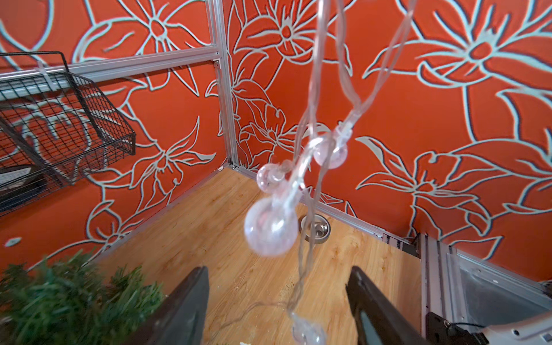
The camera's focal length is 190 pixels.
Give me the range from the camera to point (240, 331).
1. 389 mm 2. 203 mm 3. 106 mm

1.

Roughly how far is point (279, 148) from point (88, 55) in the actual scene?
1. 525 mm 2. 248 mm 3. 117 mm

1.

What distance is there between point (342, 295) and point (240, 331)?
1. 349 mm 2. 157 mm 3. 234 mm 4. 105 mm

3.

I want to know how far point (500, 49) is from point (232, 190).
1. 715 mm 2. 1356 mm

1.

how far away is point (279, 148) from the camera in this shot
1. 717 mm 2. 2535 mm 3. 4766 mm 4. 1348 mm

1.

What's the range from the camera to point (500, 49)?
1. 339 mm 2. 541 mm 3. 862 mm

1.

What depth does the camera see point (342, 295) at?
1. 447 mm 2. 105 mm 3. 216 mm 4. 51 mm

1.

